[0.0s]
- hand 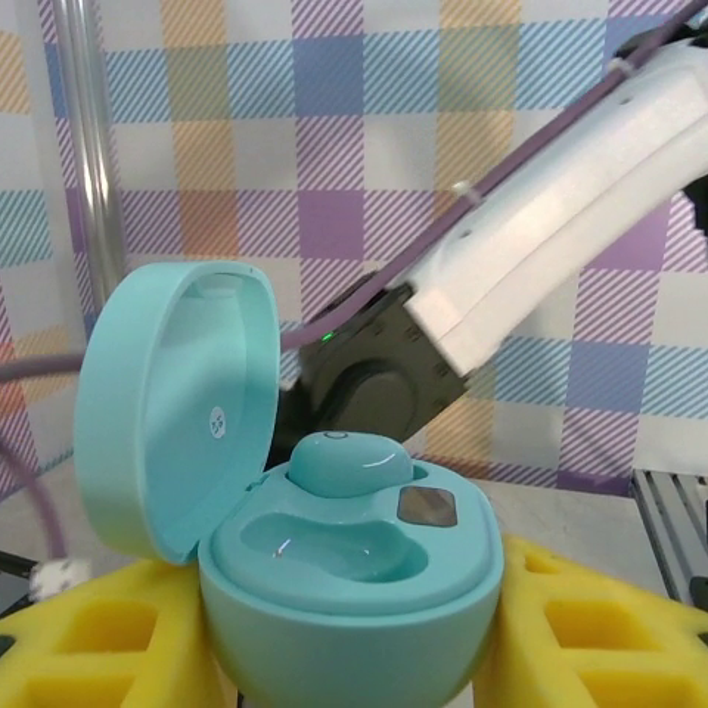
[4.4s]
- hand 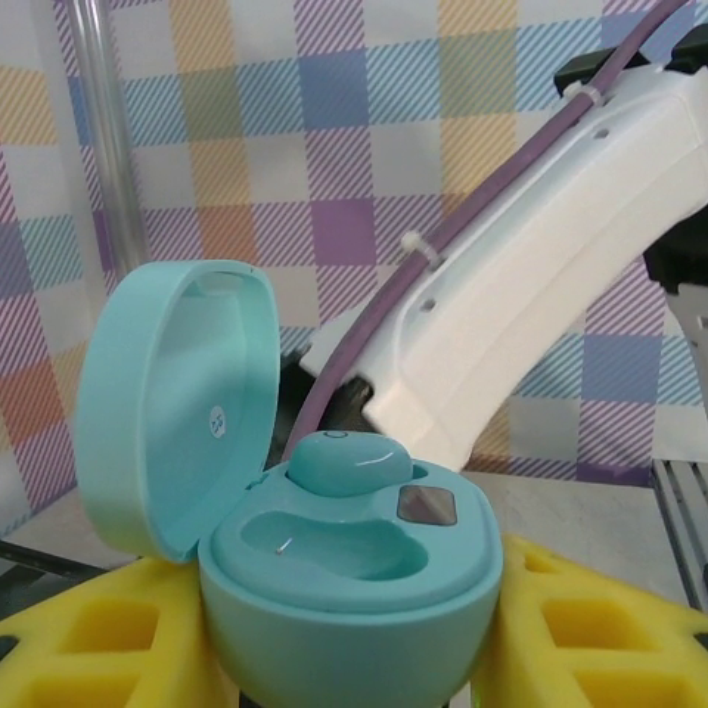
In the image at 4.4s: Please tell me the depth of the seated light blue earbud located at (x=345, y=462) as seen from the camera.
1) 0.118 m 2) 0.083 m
2
